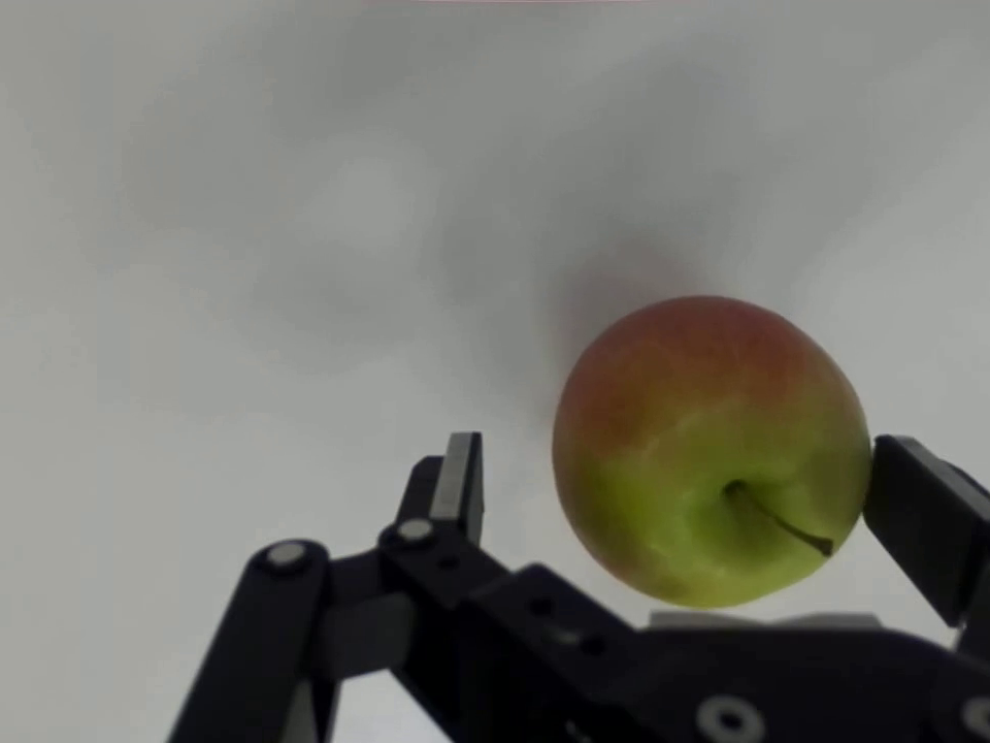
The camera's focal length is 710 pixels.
**Grasp planning: width of the apple? (Unit: centimeters)**
6.3

**What depth does the camera see the apple at? (Unit: centimeters)**
12.8

